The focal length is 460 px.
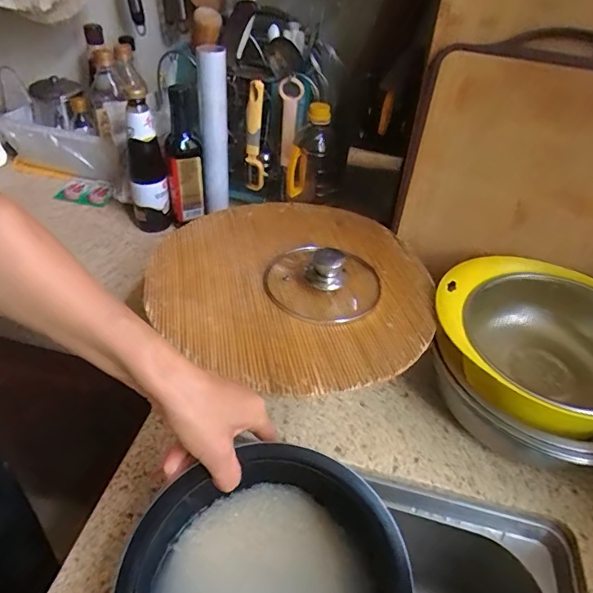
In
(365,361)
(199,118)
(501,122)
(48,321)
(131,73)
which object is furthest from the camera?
(131,73)

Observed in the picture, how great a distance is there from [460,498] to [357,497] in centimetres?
19.5

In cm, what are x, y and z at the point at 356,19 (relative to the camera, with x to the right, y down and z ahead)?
(12.0, -55.3, 91.3)

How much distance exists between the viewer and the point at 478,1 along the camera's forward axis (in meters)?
0.651

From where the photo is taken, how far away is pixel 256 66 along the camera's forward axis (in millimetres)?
804

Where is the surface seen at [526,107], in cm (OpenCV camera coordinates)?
(27.7, -22.8, 55.2)

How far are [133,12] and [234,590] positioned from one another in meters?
0.958

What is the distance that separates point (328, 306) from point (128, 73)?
0.650m

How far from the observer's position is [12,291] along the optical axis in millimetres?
346

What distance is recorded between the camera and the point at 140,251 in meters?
0.787

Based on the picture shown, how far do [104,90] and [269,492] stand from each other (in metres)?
0.787

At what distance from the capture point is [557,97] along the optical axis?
540mm

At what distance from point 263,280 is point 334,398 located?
7.00 inches

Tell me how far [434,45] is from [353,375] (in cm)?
46.0

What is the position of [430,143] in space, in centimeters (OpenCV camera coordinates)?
(18.5, -21.2, 63.4)

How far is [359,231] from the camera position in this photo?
2.214ft

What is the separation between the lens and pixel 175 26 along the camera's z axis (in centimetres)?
89.0

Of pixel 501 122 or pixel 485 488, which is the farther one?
pixel 501 122

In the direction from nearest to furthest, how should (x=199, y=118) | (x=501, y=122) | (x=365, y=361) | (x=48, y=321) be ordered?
1. (x=48, y=321)
2. (x=365, y=361)
3. (x=501, y=122)
4. (x=199, y=118)

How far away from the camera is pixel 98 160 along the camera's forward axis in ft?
2.982

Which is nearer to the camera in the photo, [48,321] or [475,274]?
[48,321]

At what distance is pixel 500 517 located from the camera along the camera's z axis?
20.07 inches
